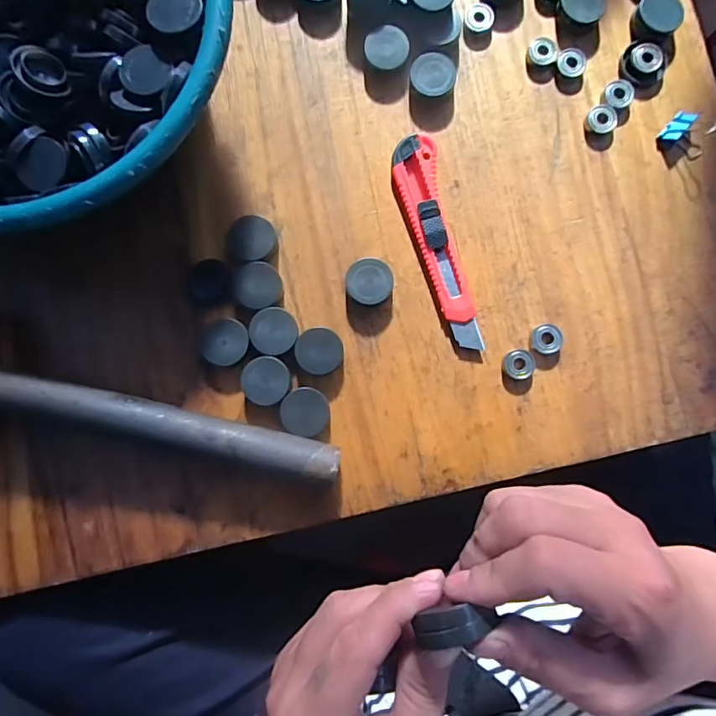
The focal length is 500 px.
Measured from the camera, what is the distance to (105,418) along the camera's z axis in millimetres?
310

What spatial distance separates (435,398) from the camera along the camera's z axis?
1.142 ft

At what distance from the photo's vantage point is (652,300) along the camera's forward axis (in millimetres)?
356

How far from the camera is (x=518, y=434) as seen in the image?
0.346m

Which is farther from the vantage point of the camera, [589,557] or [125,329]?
[125,329]

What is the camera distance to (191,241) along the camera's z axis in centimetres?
35.5

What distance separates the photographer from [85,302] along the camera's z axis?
34.8cm

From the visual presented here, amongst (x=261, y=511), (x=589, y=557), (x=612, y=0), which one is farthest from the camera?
(x=612, y=0)

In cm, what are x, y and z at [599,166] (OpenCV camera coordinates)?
(17.9, -14.2, 36.7)

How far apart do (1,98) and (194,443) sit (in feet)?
0.792

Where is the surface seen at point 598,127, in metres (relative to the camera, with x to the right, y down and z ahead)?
(0.176, -0.169, 0.364)

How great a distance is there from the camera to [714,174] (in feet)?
1.221

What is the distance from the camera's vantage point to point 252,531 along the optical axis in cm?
34.0

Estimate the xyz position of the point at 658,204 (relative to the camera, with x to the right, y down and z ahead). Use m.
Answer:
(0.221, -0.113, 0.365)

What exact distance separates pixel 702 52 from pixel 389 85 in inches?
9.53

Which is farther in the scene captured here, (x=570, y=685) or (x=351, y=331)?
(x=351, y=331)

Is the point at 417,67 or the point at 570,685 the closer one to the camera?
the point at 570,685

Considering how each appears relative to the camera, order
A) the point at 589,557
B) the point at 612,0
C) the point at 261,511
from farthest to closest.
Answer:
the point at 612,0
the point at 261,511
the point at 589,557

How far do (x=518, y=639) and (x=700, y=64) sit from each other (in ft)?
1.414

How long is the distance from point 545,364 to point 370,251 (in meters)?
0.147

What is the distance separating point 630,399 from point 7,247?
1.483 feet

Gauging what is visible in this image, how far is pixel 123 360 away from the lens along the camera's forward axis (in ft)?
1.136

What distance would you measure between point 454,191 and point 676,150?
169 mm
